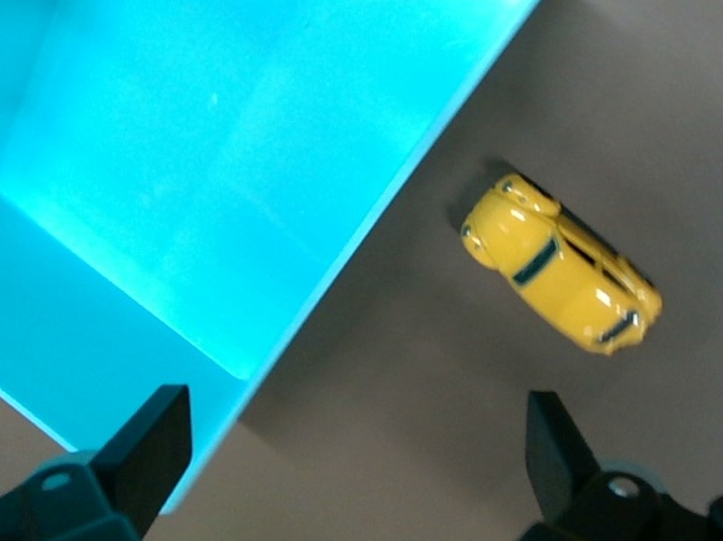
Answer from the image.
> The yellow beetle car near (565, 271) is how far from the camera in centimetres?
27.0 cm
